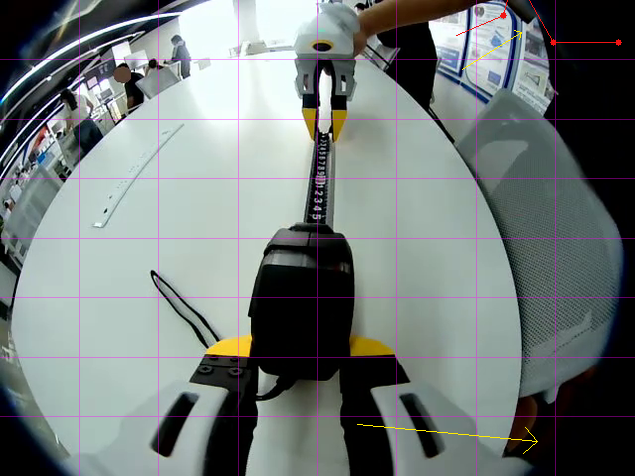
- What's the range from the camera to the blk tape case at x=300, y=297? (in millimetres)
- 78 millimetres.
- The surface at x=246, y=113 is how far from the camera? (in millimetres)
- 353 millimetres.
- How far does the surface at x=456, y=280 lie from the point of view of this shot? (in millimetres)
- 163 millimetres.
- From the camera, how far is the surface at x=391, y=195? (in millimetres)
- 221 millimetres.
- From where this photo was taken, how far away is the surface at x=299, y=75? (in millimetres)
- 226 millimetres.
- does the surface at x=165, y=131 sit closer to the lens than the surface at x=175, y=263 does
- No.
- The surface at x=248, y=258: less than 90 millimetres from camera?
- No.
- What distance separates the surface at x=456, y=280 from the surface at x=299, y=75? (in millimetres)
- 318 millimetres.
